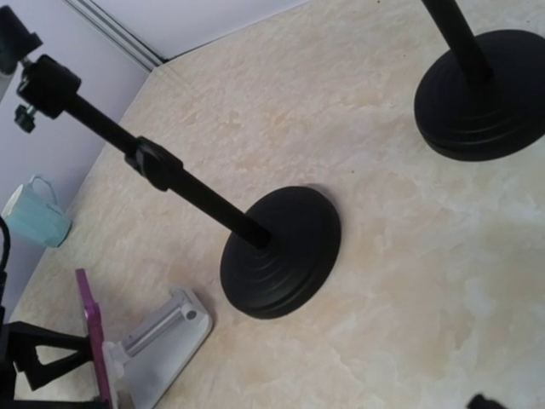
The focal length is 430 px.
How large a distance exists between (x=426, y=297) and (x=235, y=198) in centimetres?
23.5

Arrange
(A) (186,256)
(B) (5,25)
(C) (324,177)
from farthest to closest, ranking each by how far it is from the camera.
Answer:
1. (A) (186,256)
2. (C) (324,177)
3. (B) (5,25)

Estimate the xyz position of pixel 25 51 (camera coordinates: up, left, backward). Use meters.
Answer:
(0.077, 0.121, -0.194)

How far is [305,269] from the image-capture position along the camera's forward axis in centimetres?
29.9

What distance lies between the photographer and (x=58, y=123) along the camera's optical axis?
84.1cm

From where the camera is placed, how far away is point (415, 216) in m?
0.279

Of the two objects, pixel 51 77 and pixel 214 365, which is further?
pixel 214 365

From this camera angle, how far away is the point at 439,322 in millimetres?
230

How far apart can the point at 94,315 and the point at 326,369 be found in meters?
0.167

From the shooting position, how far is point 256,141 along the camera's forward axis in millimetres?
463

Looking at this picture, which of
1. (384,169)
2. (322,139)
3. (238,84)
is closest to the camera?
(384,169)

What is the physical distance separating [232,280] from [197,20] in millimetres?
602

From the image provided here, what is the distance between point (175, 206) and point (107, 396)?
24.0cm

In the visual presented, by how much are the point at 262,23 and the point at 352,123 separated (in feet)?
1.147

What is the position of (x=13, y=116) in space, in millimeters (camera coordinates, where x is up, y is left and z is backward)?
(175, 506, -779)

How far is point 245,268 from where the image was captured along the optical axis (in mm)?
333

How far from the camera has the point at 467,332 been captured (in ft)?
0.709

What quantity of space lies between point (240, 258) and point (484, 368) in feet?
0.654

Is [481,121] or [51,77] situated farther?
[481,121]

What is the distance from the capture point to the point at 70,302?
579mm

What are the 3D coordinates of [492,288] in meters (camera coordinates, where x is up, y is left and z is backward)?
(-0.046, -0.122, -0.219)

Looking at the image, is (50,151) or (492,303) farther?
(50,151)

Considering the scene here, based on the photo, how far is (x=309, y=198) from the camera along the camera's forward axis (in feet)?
1.097
